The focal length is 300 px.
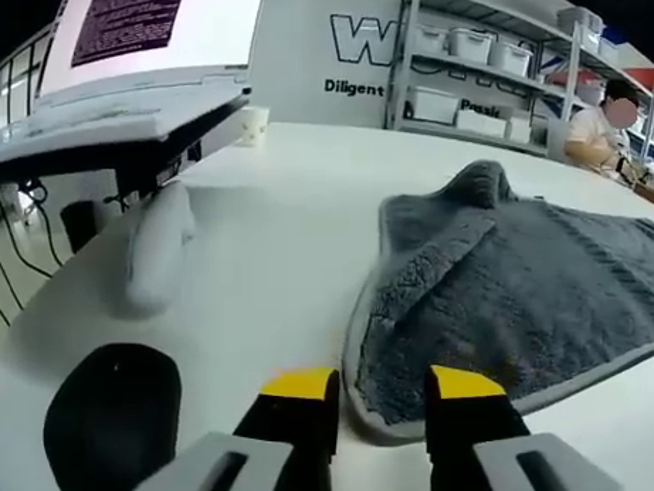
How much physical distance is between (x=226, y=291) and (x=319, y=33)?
2.762 metres

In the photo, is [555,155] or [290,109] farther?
[290,109]

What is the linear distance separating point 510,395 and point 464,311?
6.9 centimetres

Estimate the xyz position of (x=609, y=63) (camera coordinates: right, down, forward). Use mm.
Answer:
(2642, -1814, 1482)

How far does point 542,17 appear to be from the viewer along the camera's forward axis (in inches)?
71.08

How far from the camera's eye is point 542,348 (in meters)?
0.142

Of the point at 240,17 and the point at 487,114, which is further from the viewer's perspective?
the point at 487,114

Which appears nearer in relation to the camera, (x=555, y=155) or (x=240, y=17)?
(x=240, y=17)

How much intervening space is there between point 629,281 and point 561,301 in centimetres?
14.1

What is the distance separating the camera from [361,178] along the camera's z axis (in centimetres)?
44.2

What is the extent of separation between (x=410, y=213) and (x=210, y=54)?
290 millimetres

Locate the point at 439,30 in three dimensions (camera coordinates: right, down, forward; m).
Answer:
(0.793, -1.677, 1.762)

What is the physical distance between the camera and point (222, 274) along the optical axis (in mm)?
212

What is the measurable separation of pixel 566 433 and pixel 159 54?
0.471 meters

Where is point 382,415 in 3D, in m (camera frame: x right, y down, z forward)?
(0.022, 0.076, 0.117)

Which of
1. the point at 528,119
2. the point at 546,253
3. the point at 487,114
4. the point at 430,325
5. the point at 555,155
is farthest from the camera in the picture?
the point at 487,114

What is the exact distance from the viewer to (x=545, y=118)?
7.588 feet

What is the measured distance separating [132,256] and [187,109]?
10.8 cm

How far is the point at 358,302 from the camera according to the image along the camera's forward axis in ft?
0.622

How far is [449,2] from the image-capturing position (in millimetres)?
1677

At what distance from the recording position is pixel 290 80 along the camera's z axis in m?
2.399

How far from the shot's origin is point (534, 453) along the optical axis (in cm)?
4.4

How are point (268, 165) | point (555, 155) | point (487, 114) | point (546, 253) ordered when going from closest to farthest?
1. point (546, 253)
2. point (268, 165)
3. point (555, 155)
4. point (487, 114)
